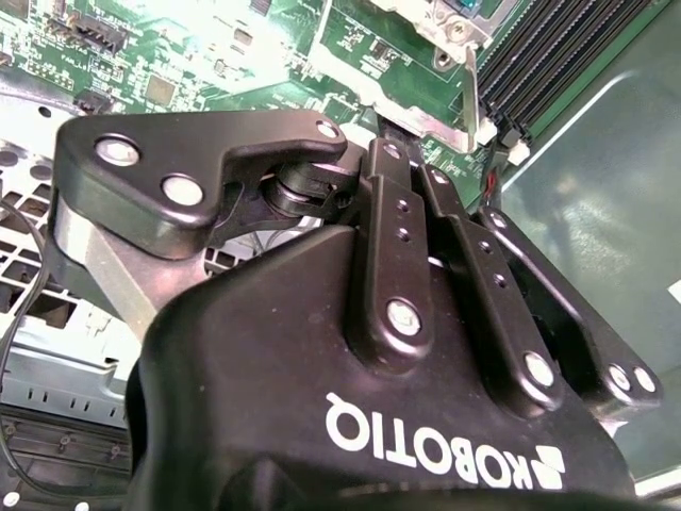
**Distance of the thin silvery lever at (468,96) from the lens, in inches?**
It's about 7.1 in away.

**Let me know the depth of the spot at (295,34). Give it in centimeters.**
The spot at (295,34) sits about 17.1 cm away.

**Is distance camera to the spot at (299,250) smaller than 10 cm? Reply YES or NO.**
YES

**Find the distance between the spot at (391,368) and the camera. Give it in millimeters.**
That's 61 mm.

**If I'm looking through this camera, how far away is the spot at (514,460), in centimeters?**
6.0 cm or so.

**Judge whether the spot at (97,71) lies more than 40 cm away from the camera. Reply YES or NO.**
NO

